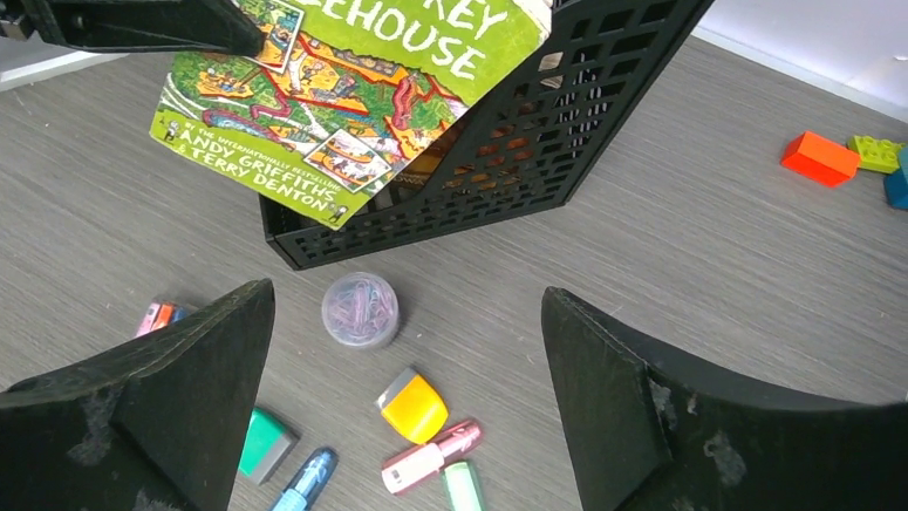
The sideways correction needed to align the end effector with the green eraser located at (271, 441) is 4 in left.
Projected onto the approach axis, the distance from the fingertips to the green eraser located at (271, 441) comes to 2 in.
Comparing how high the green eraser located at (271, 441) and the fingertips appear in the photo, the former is lower.
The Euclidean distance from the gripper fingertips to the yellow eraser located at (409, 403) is 11 in.
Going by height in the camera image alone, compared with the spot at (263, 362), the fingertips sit higher.
